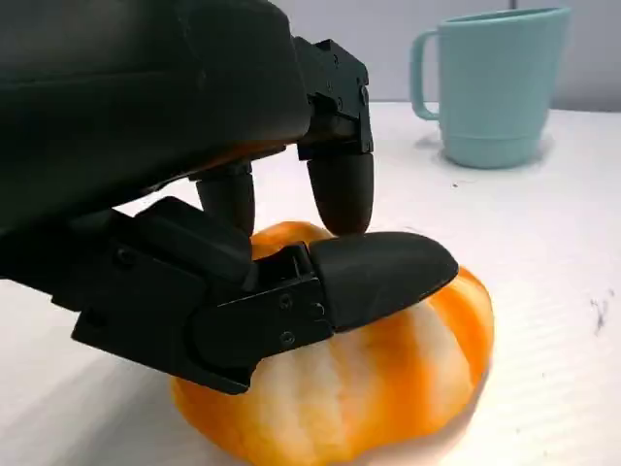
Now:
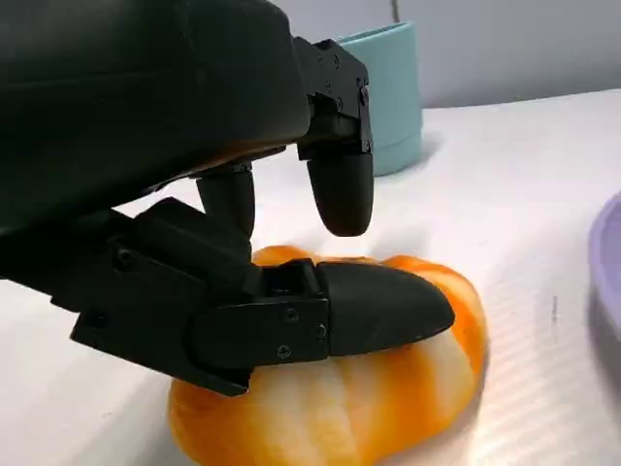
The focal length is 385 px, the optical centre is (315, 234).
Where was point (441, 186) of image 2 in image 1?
[566, 190]
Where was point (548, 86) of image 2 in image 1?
out of view
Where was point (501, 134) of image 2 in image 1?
out of view
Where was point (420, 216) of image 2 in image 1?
[551, 218]
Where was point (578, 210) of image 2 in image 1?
out of view
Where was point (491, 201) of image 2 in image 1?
out of view
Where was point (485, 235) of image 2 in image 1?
out of view
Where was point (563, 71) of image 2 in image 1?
out of view
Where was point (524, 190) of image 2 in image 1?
out of view
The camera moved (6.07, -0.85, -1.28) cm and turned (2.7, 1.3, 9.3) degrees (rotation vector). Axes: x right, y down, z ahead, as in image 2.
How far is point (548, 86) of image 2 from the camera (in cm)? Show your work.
Same point in image 1: out of view, so can't triangulate
Estimated depth ≈ 35.4 cm
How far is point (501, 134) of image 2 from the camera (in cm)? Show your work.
Same point in image 1: out of view, so can't triangulate
Estimated depth ≈ 29.6 cm
